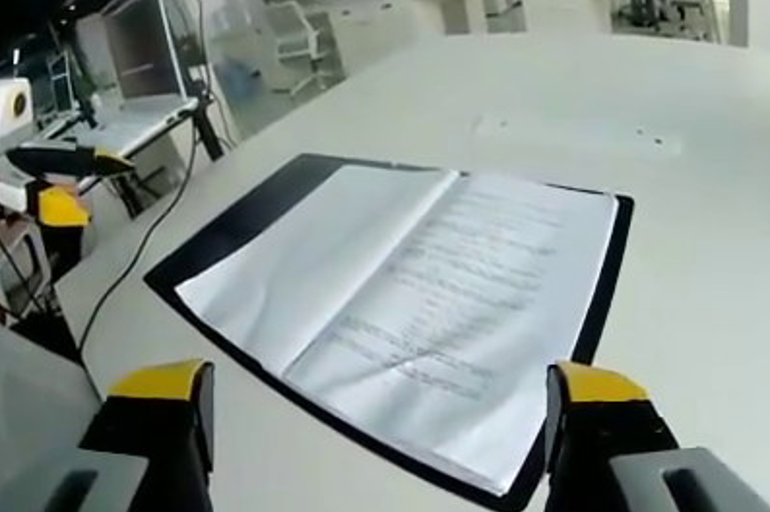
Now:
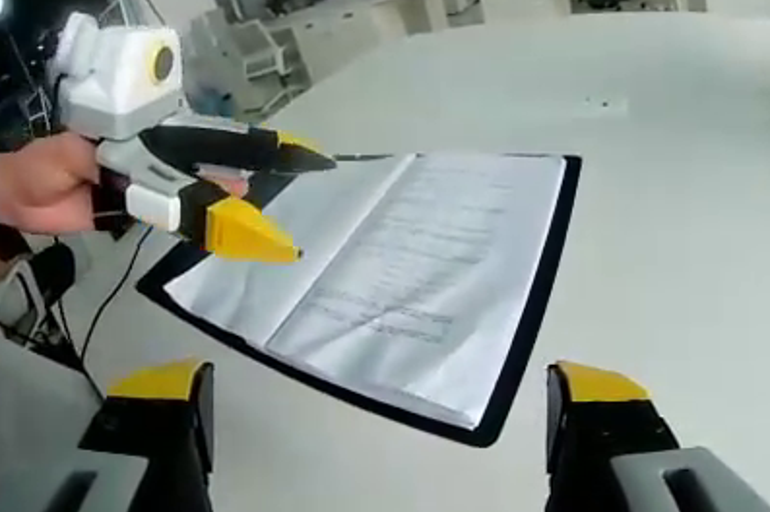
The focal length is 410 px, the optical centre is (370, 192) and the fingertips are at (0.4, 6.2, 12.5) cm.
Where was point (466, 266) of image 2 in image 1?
[509, 312]
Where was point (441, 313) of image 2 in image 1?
[480, 364]
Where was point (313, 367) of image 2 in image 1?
[336, 408]
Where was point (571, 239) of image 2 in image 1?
[619, 291]
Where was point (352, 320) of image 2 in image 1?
[381, 360]
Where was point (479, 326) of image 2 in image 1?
[520, 386]
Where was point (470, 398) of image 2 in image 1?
[503, 464]
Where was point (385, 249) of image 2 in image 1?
[420, 280]
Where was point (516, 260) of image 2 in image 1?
[563, 312]
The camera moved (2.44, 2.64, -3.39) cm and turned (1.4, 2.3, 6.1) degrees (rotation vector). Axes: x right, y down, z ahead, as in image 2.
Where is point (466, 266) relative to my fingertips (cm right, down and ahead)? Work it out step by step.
Match in image 1: (509, 312)
Lens distortion: too large to triangulate
Estimated depth: about 31.9 cm
Right of the camera: about 7.7 cm
Down from the camera: about 5.9 cm
From the fingertips = (right, down, depth) - fingertips = (7.7, 5.9, 31.9) - (0.4, 6.2, 12.5) = (7.3, -0.3, 19.4) cm
Would closing now pinch that exact spot? no
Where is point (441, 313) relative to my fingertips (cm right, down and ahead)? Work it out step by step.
Match in image 1: (480, 364)
Lens distortion: too large to triangulate
Estimated depth: about 28.6 cm
Right of the camera: about 5.2 cm
Down from the camera: about 8.8 cm
From the fingertips = (right, down, depth) - fingertips = (5.2, 8.8, 28.6) - (0.4, 6.2, 12.5) = (4.8, 2.6, 16.1) cm
Would closing now pinch that exact spot? no
